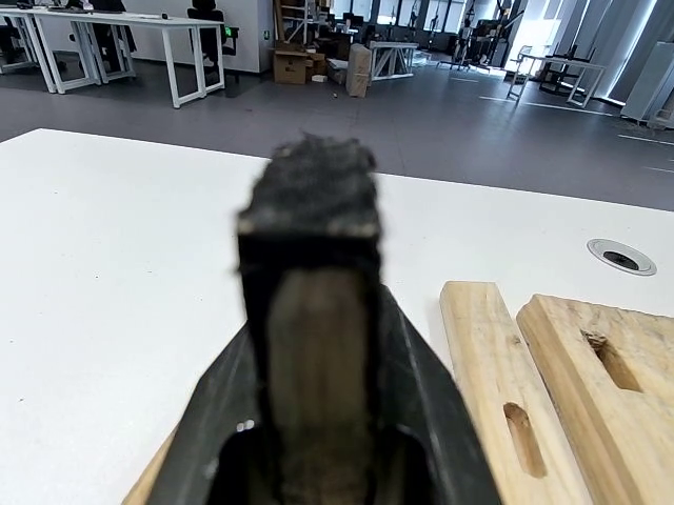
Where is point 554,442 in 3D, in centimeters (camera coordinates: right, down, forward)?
(9.4, 7.5, 13.8)

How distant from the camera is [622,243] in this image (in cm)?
33.3

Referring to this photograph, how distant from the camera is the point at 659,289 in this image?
0.277 metres

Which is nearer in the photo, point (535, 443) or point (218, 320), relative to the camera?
point (535, 443)

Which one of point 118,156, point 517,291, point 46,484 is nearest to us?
point 46,484

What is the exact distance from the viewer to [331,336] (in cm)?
4.8

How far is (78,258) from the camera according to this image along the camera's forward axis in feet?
0.765

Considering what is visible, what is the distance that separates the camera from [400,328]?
0.236 ft

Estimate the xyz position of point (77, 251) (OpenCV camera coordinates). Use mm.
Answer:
(-195, -13, 238)

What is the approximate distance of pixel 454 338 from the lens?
0.610 feet

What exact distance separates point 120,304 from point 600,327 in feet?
0.976

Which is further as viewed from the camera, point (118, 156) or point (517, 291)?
point (118, 156)

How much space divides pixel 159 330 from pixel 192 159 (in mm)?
272

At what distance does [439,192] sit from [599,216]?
18.9cm

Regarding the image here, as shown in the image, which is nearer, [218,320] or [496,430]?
[496,430]

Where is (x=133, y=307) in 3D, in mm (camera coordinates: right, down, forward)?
(-130, 24, 203)

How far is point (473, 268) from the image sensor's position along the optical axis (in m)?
0.274

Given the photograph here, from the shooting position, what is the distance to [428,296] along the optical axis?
240 mm

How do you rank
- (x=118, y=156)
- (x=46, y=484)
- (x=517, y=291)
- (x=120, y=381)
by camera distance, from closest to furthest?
(x=46, y=484)
(x=120, y=381)
(x=517, y=291)
(x=118, y=156)

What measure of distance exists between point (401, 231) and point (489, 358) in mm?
163

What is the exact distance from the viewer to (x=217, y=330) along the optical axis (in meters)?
0.196

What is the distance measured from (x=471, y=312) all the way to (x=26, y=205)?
0.375 meters

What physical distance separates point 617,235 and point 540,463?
12.99 inches
